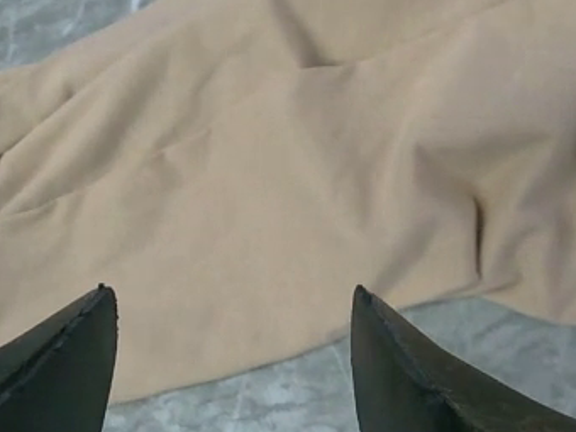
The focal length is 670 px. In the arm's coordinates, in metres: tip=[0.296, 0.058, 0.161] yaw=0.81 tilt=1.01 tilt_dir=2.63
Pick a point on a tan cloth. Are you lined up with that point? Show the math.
Tan cloth: at (449, 82)
Where the gripper would land if lowered vertically: (373, 294)
Error right in the image ≈ 0.035 m
Error up in the image ≈ 0.091 m
Image right, in the arm's axes = (cos(yaw), sin(yaw)) = (cos(0.81), sin(0.81)) = (0.689, 0.724)
Image up, in the arm's axes = (-sin(yaw), cos(yaw)) = (-0.724, 0.689)
Move = error right × image right + error up × image up = 0.035 × (0.689, 0.724) + 0.091 × (-0.724, 0.689) = (-0.042, 0.088) m
Goal = tip + move = (0.296, 0.058) + (-0.042, 0.088) = (0.254, 0.146) m
Length of the move = √((-0.042)² + 0.088²) = 0.098 m
Lined up (within 0.02 m)? 0.098 ≥ 0.02, so no
